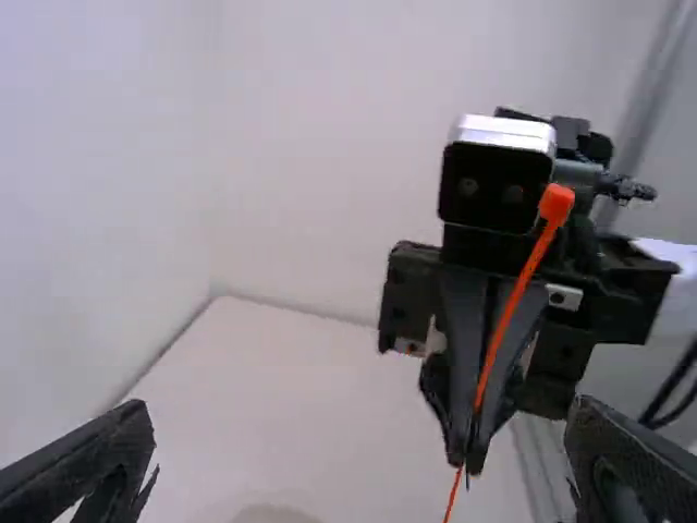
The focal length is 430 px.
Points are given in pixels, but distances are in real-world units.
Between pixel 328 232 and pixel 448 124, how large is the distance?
0.34 m

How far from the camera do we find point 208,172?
0.92 metres

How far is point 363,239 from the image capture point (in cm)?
94.9

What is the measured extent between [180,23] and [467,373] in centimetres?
79.4

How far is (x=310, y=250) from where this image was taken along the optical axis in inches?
38.53

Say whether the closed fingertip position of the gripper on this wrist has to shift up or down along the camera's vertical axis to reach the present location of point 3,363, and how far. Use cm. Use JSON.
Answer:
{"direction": "down", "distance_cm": 7.8}

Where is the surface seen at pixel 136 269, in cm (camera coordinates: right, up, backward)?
(-37.6, -0.7, -71.8)

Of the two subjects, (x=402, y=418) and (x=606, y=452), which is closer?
(x=606, y=452)

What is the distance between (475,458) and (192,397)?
2.317 feet

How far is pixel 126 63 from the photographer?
1.966 ft

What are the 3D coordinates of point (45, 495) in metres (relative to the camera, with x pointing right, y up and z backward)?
(-0.047, -0.034, -0.063)

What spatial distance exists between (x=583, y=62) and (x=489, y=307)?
77.2 cm

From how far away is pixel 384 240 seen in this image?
942mm

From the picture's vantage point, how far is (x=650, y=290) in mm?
269

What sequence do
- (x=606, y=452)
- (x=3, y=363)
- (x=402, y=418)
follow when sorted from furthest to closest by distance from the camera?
(x=402, y=418) > (x=3, y=363) > (x=606, y=452)

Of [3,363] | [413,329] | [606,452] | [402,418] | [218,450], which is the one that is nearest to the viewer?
[606,452]

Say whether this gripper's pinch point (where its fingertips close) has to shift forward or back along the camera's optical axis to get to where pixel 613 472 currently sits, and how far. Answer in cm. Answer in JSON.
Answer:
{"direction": "back", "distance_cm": 1.7}

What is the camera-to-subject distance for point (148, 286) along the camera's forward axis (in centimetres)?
76.1

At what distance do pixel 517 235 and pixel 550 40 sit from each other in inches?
29.13

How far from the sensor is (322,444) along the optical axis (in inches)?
27.18

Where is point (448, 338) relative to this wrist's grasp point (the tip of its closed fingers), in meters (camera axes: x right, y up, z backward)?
(0.035, 0.006, -0.071)

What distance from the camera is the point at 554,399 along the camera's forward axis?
0.20 metres

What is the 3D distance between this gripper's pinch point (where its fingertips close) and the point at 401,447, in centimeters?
67.5

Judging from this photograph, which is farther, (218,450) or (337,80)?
(337,80)

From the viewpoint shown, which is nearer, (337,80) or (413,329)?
(413,329)

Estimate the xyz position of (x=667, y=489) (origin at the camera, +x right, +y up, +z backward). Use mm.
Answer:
(47, -34, -64)

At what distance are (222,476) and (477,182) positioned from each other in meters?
0.60
